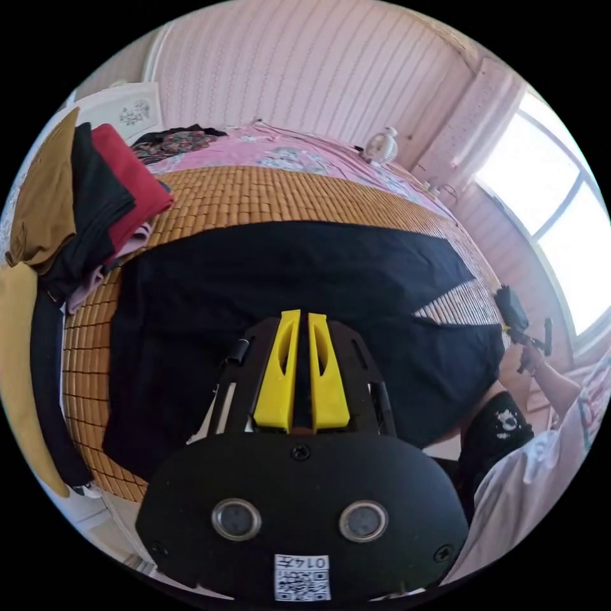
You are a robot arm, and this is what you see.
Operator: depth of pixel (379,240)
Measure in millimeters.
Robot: 440
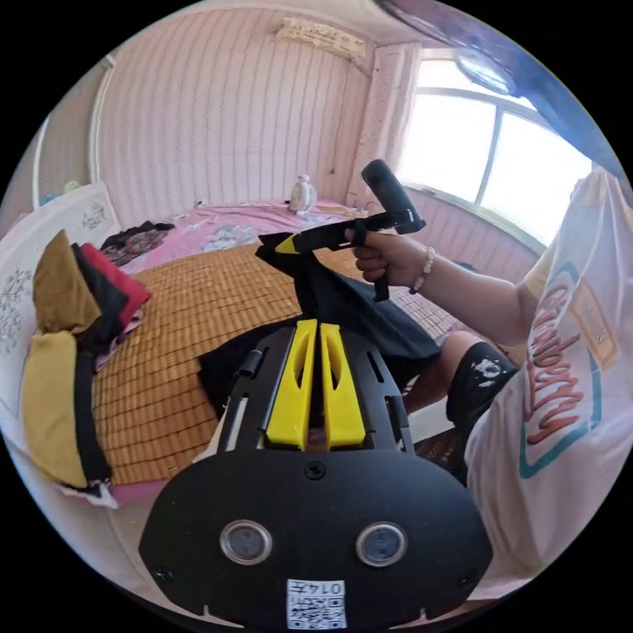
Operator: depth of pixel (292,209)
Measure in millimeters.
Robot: 1367
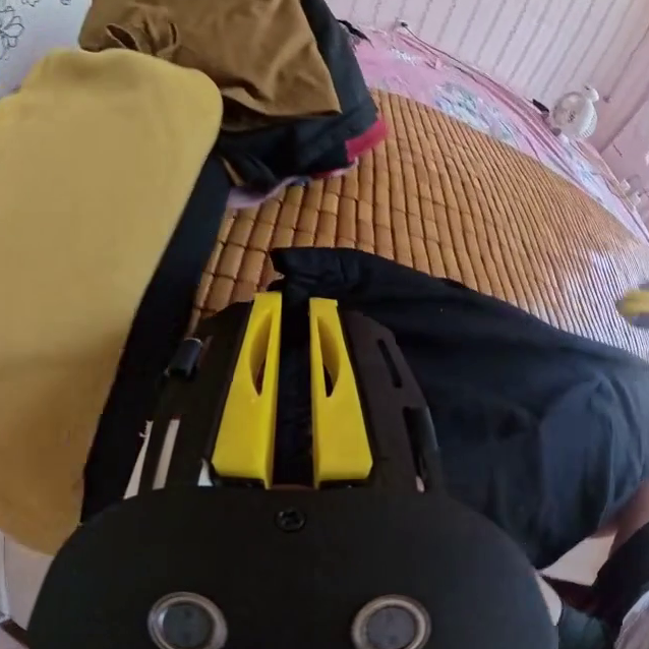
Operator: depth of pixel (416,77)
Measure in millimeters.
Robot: 672
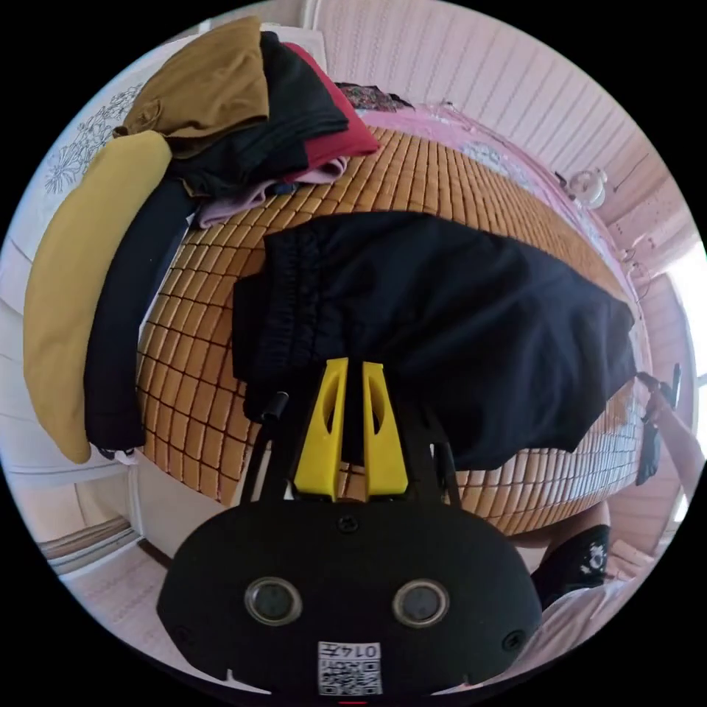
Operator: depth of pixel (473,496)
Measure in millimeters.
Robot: 171
